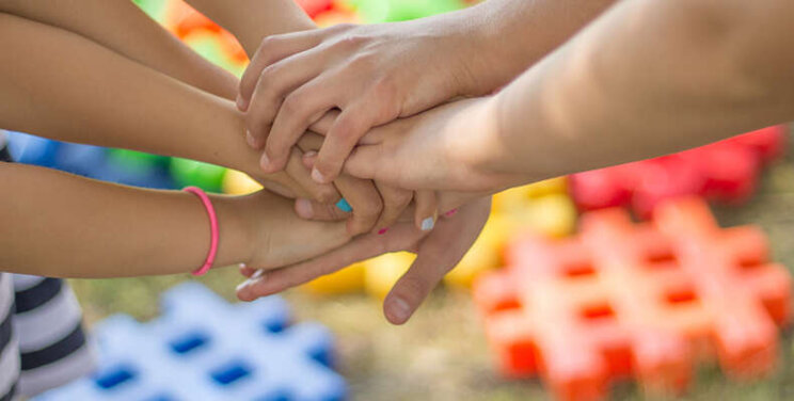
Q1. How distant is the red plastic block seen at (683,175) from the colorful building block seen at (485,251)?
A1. about 21.2cm

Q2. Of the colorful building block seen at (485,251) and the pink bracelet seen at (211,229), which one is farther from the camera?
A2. the colorful building block

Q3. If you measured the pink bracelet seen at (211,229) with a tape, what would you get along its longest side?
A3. about 5.8cm

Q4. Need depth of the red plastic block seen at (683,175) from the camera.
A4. about 133.7cm

